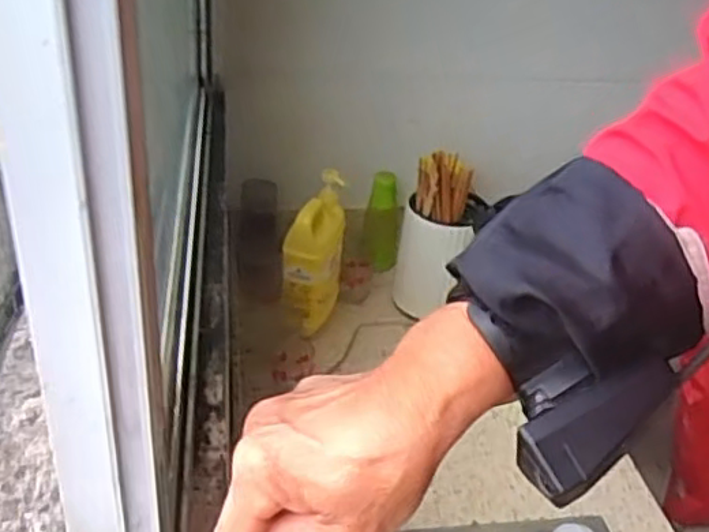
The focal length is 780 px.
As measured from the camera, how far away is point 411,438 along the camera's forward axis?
0.978ft

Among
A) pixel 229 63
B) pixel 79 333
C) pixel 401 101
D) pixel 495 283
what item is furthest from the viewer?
pixel 401 101

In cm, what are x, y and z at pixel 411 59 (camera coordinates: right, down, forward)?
(11.1, -40.4, 152.1)

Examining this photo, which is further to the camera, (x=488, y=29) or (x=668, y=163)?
(x=488, y=29)

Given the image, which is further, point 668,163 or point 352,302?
point 352,302

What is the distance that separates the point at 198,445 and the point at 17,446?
129 mm

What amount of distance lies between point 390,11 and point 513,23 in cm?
29.5

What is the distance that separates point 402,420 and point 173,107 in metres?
0.848

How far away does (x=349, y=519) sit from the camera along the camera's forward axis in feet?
0.995

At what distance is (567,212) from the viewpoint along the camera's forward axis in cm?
30.4

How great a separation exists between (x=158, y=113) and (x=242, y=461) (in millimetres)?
808

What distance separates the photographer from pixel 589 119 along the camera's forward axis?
180.0cm

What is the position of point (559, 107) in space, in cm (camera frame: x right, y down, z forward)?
(46.3, -35.8, 174.5)

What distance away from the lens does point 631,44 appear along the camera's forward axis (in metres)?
1.718

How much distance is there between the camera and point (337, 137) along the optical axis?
5.130 feet

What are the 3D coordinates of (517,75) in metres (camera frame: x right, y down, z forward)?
(0.349, -0.407, 1.659)

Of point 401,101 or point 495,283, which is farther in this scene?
point 401,101

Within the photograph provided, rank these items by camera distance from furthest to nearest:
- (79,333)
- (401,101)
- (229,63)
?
1. (401,101)
2. (229,63)
3. (79,333)

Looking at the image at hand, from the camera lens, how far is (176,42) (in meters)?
1.018

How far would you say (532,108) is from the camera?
1.725 meters

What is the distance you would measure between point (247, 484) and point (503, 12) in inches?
55.48

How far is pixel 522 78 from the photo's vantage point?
5.476 feet

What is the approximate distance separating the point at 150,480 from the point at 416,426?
15.0 cm
